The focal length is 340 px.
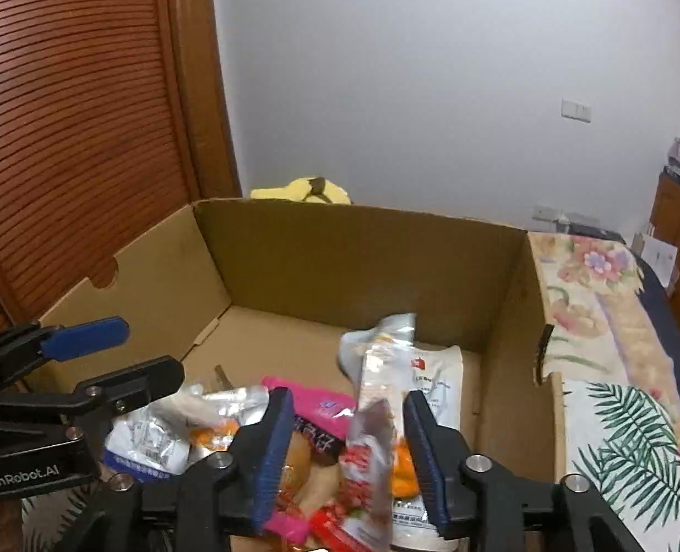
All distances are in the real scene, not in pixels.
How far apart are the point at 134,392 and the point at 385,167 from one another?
186.3 centimetres

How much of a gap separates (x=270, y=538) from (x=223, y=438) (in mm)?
72

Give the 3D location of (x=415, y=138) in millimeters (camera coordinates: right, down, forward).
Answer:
(397, -738, 1677)

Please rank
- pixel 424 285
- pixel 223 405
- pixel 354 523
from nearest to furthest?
1. pixel 354 523
2. pixel 223 405
3. pixel 424 285

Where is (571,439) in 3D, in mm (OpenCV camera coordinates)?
(180, 122, 194)

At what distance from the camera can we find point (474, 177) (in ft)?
5.530

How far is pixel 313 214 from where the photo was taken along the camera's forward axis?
10.80 inches

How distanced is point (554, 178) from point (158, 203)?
182.1cm

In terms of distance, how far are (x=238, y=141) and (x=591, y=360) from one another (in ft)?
7.014

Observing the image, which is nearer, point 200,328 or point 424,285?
point 424,285

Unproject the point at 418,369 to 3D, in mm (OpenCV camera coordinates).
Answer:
(63, 75, 262)

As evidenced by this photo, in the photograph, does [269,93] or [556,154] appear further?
[269,93]

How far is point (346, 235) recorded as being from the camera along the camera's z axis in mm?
272

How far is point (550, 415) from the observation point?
3.89 inches

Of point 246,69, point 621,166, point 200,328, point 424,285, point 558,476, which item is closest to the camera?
point 558,476

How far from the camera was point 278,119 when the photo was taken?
6.042ft

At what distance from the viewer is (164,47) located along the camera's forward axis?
0.758 meters

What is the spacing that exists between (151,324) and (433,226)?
0.830ft

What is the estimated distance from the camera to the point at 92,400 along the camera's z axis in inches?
3.89

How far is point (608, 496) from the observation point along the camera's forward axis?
0.476ft

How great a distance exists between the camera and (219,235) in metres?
0.324

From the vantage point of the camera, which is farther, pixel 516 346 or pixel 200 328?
pixel 200 328

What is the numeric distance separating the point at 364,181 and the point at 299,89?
0.666 meters
